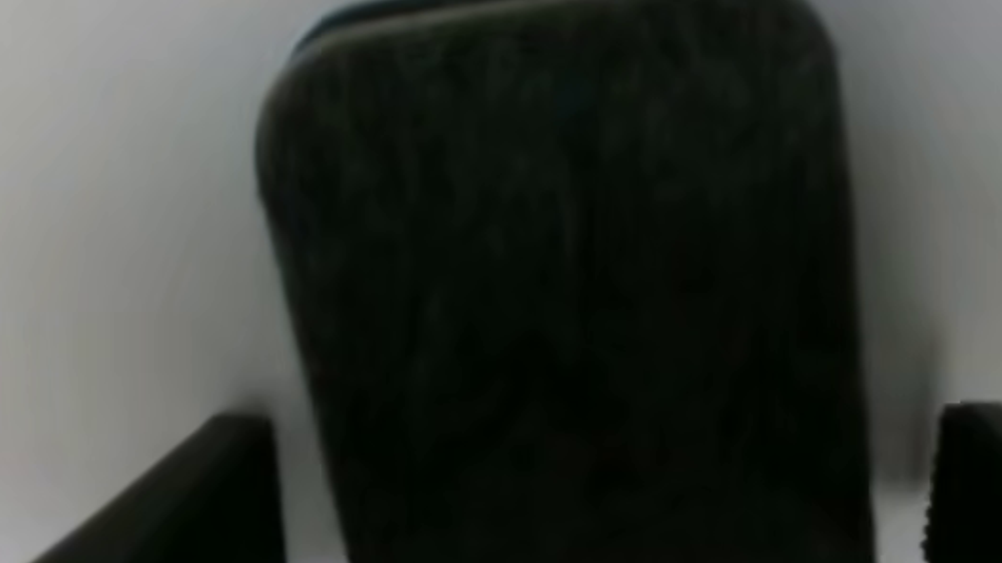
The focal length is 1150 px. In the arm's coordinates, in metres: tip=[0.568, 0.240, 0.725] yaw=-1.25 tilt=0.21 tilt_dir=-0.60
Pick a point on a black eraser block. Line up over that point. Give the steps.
Black eraser block: pixel (565, 312)
Going straight down, the gripper lands at: (606, 447)
Error right in the image ≈ -0.007 m
Error up in the image ≈ 0.021 m
Image right, in the arm's axes = (cos(yaw), sin(yaw)) = (cos(-1.25), sin(-1.25)) = (0.315, -0.949)
Image up, in the arm's axes = (-sin(yaw), cos(yaw)) = (0.949, 0.315)
Move = error right · image right + error up · image up = -0.007 · (0.315, -0.949) + 0.021 · (0.949, 0.315) = (0.018, 0.013) m
New position = tip + move = (0.568, 0.240) + (0.018, 0.013) = (0.586, 0.253) m
Length of the move = √(0.018² + 0.013²) = 0.022 m
Lined up before moving (within 0.02 m)? 0.022 ≥ 0.02, so no
